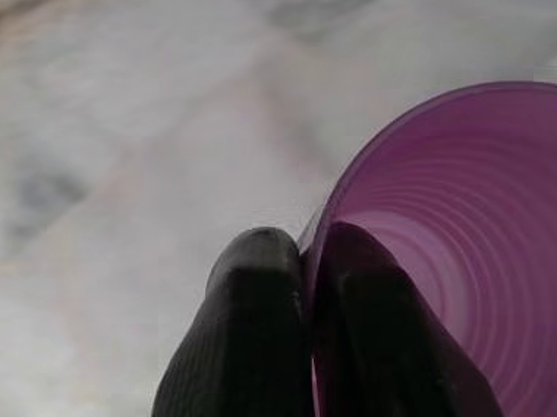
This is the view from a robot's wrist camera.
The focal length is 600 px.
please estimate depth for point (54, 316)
76.2 cm
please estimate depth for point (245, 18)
78.9 cm
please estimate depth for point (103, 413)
73.8 cm
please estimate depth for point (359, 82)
78.6 cm
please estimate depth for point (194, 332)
7.0 cm
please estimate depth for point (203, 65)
78.3 cm
